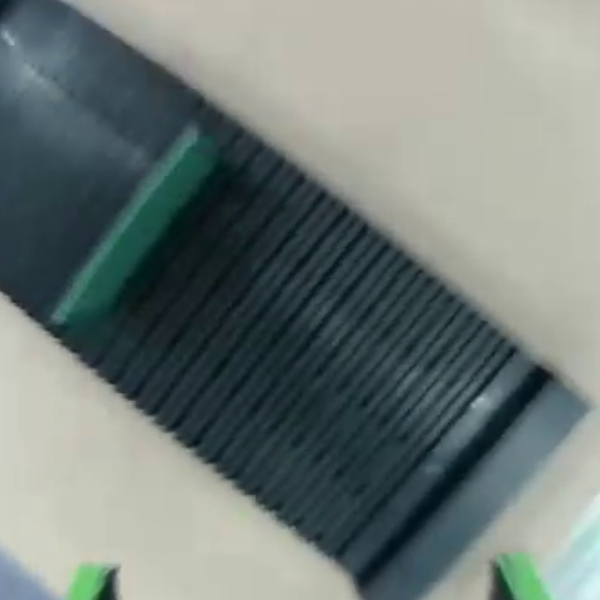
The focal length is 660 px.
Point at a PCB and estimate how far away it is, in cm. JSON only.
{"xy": [133, 236], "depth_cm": 33.9}
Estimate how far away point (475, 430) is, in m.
0.375
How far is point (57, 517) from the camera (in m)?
0.423
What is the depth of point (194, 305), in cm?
38.3
